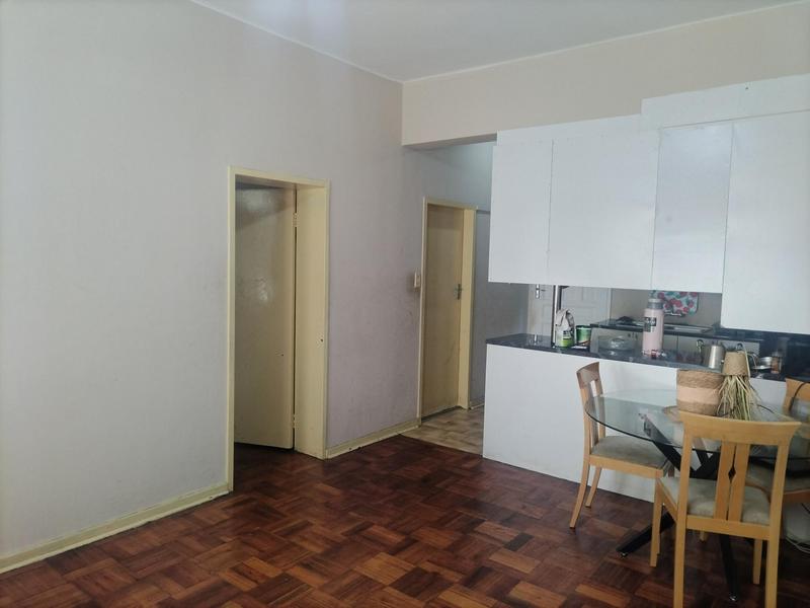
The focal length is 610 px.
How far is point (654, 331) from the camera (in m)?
4.126
